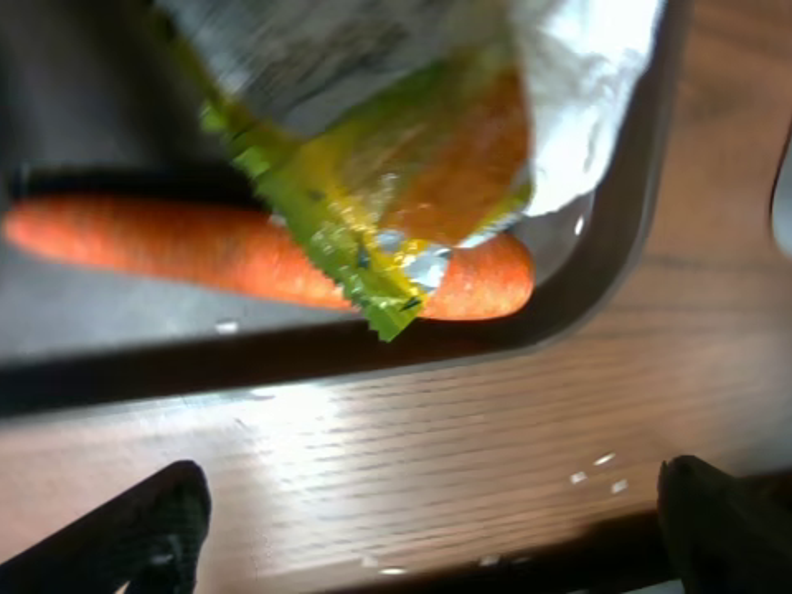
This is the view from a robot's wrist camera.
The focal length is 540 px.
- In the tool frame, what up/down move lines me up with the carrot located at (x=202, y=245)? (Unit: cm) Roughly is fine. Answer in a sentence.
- For the arm to point straight at the carrot located at (x=202, y=245), its up/down shift in the gripper's frame is 3 cm up.
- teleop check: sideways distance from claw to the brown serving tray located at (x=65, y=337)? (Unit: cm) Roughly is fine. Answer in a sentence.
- To be in line with the brown serving tray located at (x=65, y=337), the fingertips should slide 10 cm to the left.
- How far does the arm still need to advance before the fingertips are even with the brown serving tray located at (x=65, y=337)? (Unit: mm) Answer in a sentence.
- The forward offset of the brown serving tray located at (x=65, y=337) from the gripper's fingertips along the gripper's pointing direction is 55 mm.
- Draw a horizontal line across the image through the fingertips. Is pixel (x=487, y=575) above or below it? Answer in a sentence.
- In the image, pixel (x=487, y=575) is below the fingertips.
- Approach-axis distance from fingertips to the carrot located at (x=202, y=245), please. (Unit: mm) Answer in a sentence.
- Only counting the approach direction, the carrot located at (x=202, y=245) is forward of the fingertip plane by 51 mm.
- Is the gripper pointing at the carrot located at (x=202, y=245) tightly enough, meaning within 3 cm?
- No
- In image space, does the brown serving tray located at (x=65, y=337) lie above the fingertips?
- Yes.
